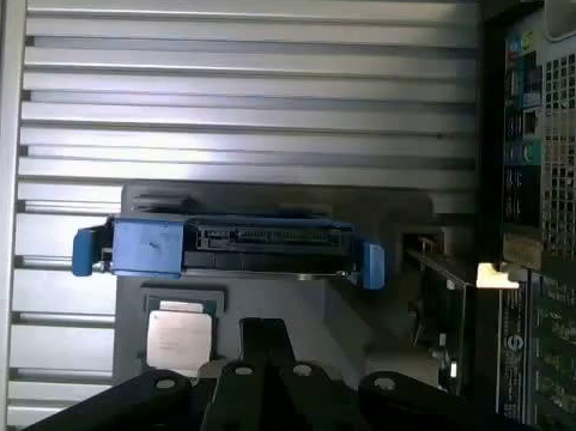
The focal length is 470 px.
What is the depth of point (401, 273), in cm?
29.0
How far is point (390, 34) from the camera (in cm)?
33.1
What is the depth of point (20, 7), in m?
0.340
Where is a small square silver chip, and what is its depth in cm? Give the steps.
Pixel: (180, 337)
Edges: (148, 336), (211, 340)
Size in the image = √((211 − 148)² + (340 − 336)²) = 63 px
Real size ≈ 4.1 cm
Depth = focal length × real size / size in the image = 470 × 4.1 / 63 = 30.6 cm
